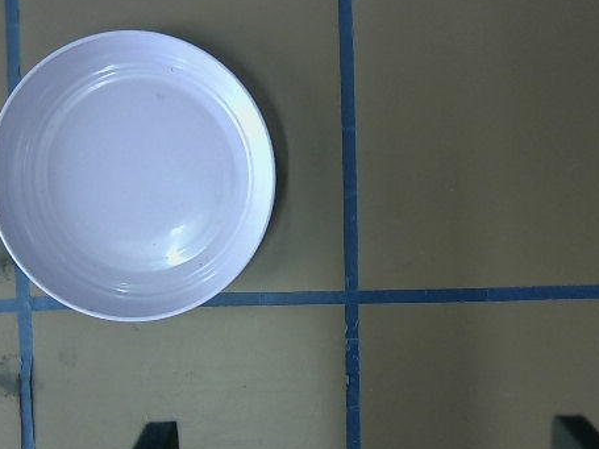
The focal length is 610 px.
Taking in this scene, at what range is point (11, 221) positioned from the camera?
1.405ft

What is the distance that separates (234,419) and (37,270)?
0.176 metres

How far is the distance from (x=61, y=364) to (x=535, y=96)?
395 mm

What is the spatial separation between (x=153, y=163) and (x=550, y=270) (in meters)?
0.297

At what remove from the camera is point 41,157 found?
43.8cm

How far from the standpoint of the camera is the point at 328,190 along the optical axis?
43.9cm

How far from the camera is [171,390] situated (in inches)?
17.84

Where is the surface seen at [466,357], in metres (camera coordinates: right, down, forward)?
(0.121, 0.097, 0.441)

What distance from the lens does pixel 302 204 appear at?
440mm

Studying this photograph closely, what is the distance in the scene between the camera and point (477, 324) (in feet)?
1.442

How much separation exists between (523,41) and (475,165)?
94 millimetres

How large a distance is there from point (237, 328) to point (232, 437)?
0.081m

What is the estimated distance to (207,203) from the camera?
441 mm

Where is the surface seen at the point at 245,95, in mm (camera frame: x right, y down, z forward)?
(-37, -88, 415)

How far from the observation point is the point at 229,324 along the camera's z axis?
0.448m

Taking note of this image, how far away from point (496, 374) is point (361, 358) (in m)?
0.099

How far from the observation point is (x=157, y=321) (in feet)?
1.478

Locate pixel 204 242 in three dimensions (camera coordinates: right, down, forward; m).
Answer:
(-0.068, 0.013, 0.442)
